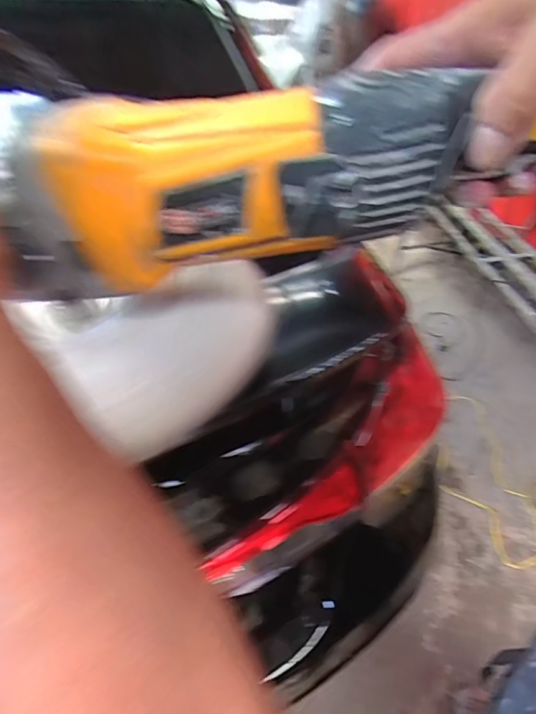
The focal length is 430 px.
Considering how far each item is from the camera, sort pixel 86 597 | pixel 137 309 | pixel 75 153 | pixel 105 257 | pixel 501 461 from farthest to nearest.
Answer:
pixel 501 461
pixel 137 309
pixel 105 257
pixel 75 153
pixel 86 597

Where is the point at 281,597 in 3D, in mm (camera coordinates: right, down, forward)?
(34, 460, 788)

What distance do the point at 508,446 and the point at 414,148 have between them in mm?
1659

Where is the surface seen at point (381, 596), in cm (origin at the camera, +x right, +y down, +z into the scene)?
(23.5, 48.3, 79.7)

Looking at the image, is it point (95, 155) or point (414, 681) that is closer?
point (95, 155)

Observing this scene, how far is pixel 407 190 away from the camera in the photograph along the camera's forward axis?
204mm

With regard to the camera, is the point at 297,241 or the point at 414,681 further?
the point at 414,681

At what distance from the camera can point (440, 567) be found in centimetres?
124.5

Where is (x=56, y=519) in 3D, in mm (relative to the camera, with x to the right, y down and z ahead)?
(-65, 53, 146)

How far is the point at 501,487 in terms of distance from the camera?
1.418 m

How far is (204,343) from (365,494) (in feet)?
1.125

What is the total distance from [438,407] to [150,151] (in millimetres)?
622

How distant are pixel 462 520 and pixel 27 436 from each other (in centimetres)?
150.4

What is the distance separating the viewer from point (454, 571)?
123.2 cm

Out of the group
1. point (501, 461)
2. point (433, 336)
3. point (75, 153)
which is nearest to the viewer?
point (75, 153)

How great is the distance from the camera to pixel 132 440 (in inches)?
9.44

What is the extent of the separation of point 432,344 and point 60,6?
1704mm

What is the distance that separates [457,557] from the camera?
1260 millimetres

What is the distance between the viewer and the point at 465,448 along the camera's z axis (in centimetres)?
155.2

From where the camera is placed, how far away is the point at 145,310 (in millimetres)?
300

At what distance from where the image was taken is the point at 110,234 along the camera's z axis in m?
0.235

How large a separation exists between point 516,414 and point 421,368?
4.003ft

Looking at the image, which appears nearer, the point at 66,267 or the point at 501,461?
the point at 66,267
